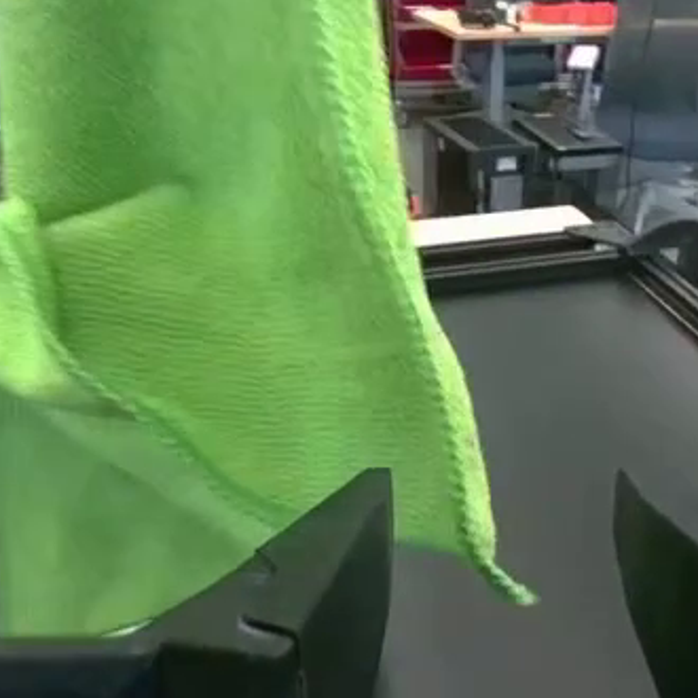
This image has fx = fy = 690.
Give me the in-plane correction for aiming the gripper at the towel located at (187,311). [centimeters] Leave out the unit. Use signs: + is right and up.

-6.3, 1.9

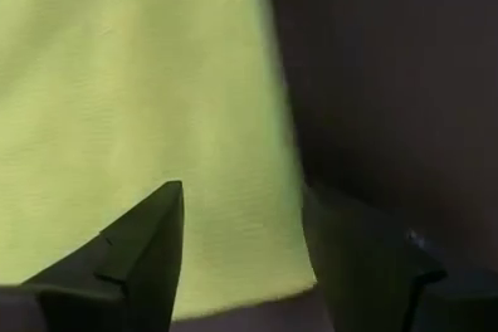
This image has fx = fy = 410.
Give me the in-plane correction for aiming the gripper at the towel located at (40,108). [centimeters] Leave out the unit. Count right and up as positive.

-7.1, 1.4

